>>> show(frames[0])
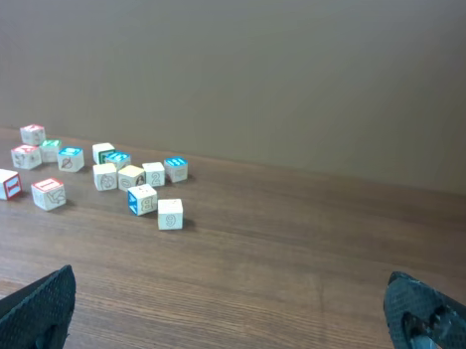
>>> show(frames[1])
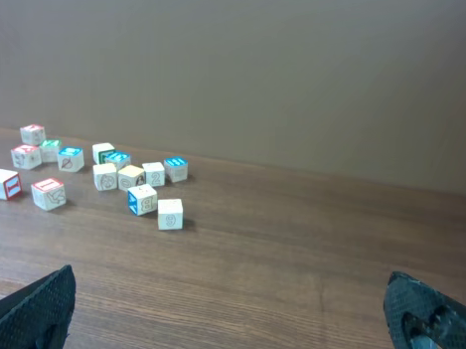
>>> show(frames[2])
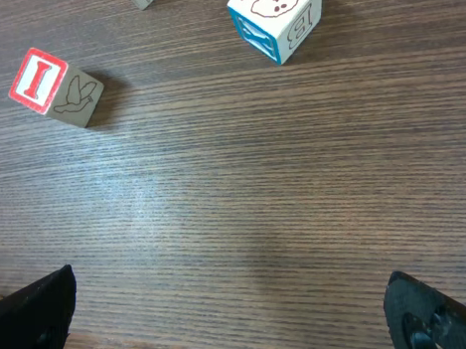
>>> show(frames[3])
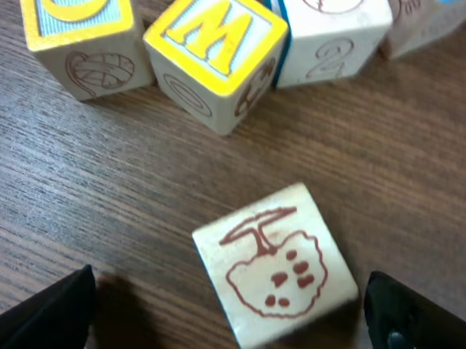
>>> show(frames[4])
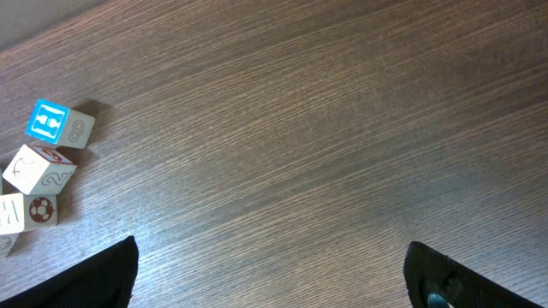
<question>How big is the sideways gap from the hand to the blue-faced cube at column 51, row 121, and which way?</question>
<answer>174 mm to the left</answer>
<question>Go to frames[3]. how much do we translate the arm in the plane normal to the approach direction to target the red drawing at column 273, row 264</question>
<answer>10 mm to the right / 20 mm up</answer>
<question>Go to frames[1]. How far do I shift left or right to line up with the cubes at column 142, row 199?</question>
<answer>119 mm to the left</answer>
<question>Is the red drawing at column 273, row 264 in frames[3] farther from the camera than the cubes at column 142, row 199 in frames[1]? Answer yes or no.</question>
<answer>No</answer>
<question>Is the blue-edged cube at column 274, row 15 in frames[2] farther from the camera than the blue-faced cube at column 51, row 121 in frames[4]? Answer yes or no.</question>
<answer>No</answer>
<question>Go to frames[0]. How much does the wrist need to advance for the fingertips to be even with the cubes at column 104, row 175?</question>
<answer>360 mm</answer>
